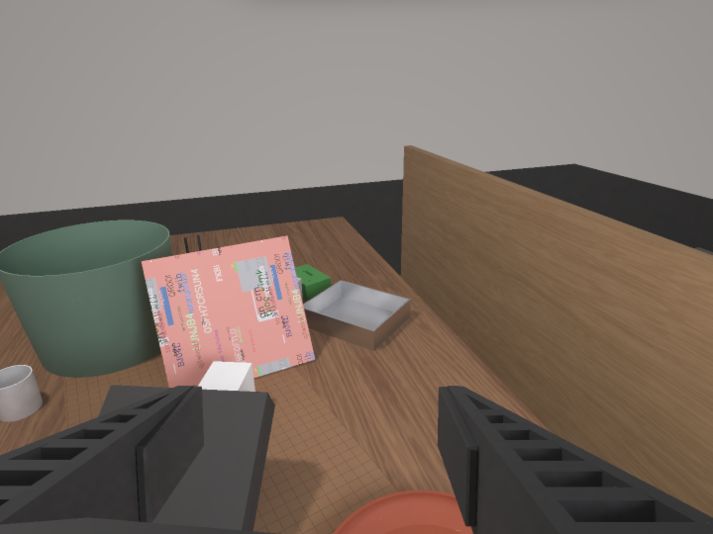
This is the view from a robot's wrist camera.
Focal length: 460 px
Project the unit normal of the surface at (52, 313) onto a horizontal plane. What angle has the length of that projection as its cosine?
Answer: 4 degrees.
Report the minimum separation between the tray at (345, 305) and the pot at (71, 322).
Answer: 171 mm.
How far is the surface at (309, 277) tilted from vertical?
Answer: 89 degrees.
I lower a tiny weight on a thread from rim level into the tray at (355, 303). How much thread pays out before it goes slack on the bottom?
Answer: 28 mm.
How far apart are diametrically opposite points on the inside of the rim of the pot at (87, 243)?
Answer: 194 mm.
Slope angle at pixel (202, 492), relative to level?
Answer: 30 degrees.
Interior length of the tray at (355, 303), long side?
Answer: 120 mm.
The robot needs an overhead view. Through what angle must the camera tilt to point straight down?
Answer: 66 degrees.
